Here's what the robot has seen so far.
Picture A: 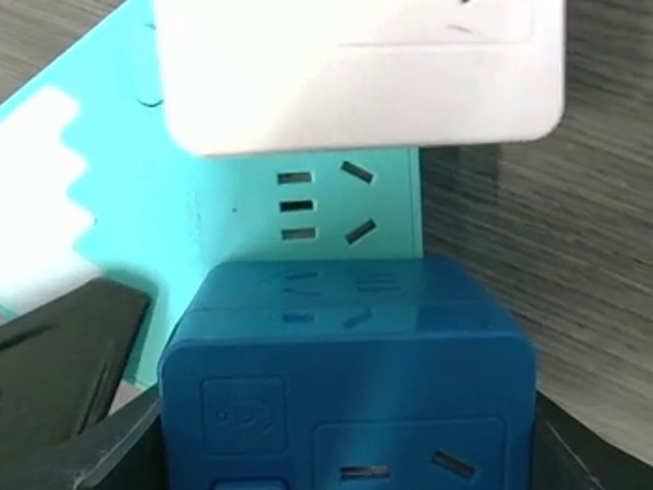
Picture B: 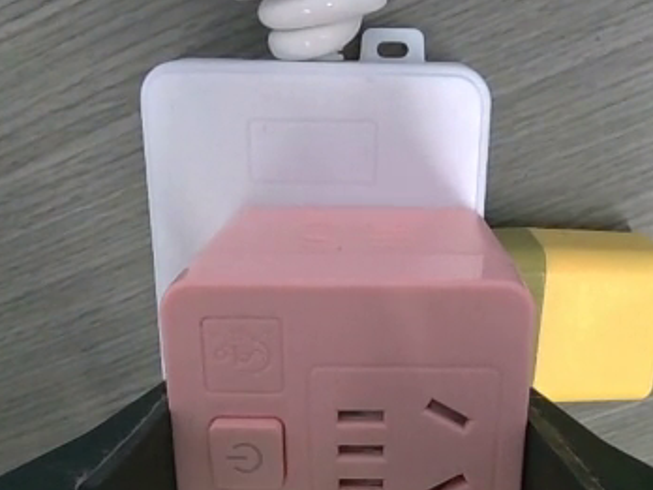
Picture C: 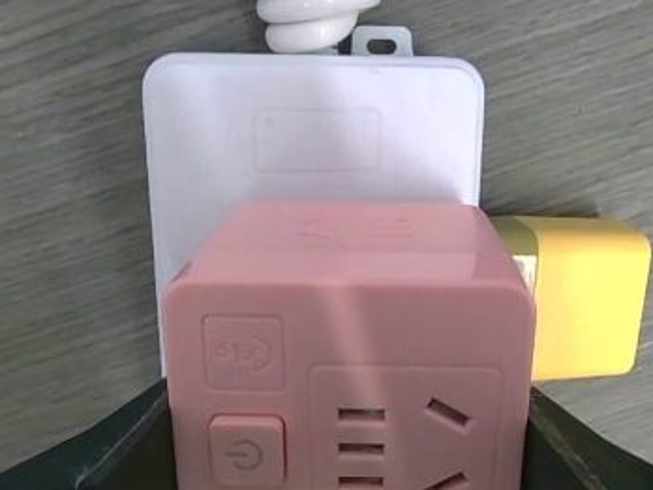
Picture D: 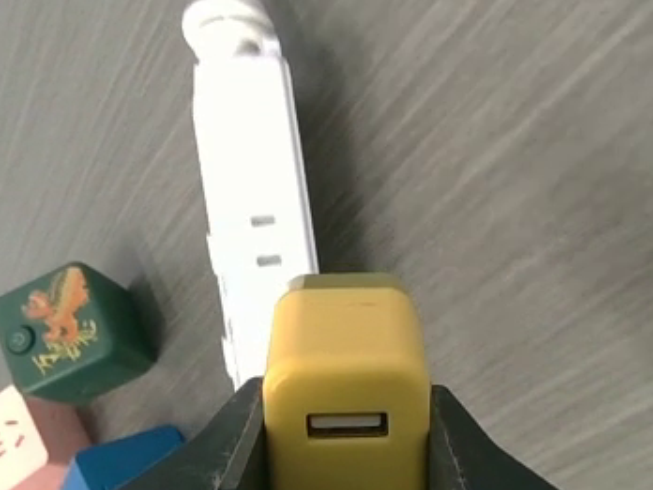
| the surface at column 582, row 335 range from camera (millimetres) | 216 |
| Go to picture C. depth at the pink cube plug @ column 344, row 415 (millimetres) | 116 |
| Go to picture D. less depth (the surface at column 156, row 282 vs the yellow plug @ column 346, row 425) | yellow plug @ column 346, row 425 |
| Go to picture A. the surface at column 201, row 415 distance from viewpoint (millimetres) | 112 |
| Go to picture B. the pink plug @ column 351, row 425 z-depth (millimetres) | 118 |
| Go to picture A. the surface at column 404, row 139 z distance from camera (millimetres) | 121 |
